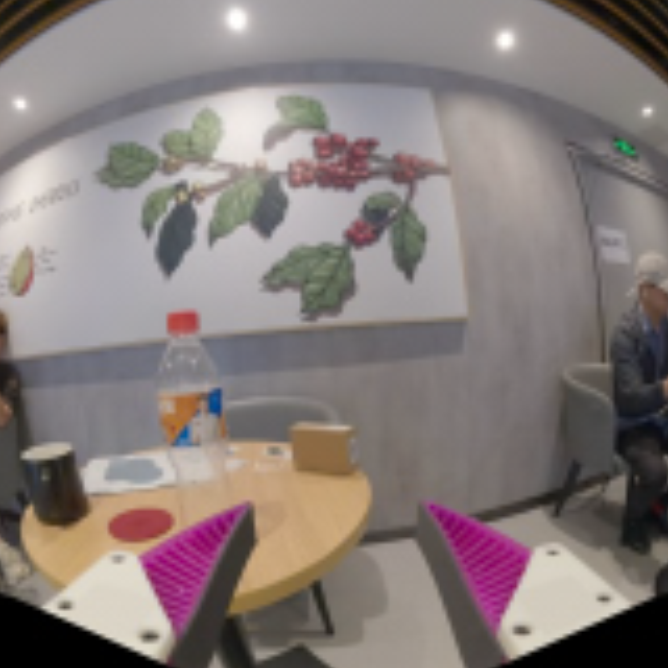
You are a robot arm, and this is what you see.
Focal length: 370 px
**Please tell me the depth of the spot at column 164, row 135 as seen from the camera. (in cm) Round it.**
About 147 centimetres

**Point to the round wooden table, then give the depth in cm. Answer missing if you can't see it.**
column 285, row 515, 43 centimetres

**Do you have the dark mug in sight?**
Yes

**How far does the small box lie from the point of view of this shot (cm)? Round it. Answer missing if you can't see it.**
About 59 centimetres

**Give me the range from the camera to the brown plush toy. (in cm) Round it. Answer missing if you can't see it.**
missing

